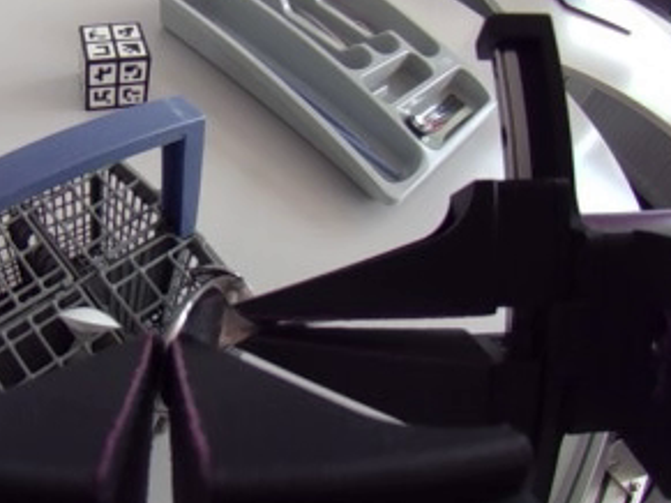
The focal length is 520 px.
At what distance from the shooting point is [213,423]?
0.055m

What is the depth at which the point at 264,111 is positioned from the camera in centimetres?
54.7

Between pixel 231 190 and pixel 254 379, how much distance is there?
16.51 inches

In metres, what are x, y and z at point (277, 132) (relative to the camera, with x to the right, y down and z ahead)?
(-0.058, -0.124, 0.539)

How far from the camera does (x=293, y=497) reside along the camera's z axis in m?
0.040

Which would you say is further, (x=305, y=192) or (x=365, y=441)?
(x=305, y=192)

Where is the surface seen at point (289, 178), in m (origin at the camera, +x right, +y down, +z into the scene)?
(-0.045, -0.071, 0.513)

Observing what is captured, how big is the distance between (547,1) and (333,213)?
2.571 feet

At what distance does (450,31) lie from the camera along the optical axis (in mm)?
839

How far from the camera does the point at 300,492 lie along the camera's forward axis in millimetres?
40

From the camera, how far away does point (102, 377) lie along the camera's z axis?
6.8cm

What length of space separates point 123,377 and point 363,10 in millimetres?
715

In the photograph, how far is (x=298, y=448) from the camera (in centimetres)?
4.9

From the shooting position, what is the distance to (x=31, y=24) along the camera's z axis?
48.7 cm

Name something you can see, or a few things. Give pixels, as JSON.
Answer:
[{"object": "tray", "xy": [243, 31]}]

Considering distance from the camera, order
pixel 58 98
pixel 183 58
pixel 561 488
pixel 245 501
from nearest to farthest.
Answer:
pixel 245 501 < pixel 561 488 < pixel 58 98 < pixel 183 58

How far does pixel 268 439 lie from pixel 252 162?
47.3cm

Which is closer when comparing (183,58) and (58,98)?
(58,98)
